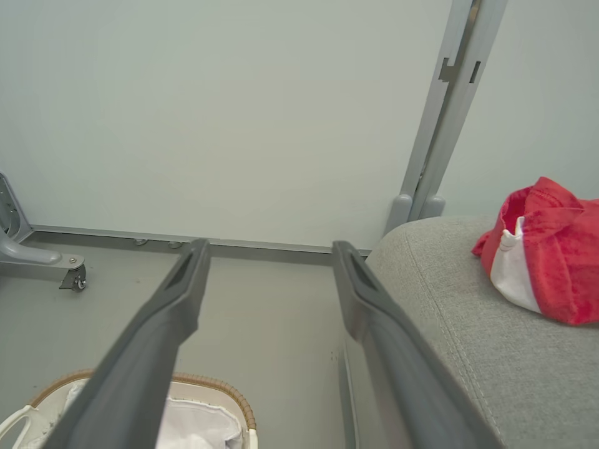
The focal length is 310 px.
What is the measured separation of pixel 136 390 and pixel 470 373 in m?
0.270

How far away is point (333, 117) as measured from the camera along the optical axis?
63.0cm

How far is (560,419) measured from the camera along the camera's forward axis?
0.672ft

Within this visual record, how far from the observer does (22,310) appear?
2.087ft

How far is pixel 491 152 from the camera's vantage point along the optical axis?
66.1cm

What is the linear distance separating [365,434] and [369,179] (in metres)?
0.492

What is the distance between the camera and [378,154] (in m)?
0.668

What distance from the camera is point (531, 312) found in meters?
0.276

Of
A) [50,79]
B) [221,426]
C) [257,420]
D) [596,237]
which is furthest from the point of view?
[50,79]

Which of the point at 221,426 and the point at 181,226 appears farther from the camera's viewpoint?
the point at 181,226

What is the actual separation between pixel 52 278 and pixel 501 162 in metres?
1.097

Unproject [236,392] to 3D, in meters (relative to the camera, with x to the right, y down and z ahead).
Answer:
(-0.085, 0.229, 0.392)

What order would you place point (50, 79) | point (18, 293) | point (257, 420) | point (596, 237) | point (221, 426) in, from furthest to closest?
point (18, 293) > point (50, 79) > point (257, 420) > point (221, 426) > point (596, 237)

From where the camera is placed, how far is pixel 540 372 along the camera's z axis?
0.233m

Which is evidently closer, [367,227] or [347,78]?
[347,78]

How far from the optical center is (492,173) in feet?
2.242

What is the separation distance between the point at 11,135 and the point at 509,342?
38.93 inches

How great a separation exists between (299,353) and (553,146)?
25.53 inches

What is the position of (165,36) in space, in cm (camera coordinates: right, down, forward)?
(-24.6, -34.8, 55.5)

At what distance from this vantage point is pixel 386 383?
0.067 metres

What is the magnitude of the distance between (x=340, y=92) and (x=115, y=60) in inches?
17.44

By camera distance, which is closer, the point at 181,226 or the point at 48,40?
the point at 48,40

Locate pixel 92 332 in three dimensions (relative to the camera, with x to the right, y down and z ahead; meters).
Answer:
(-0.463, 0.241, 0.613)
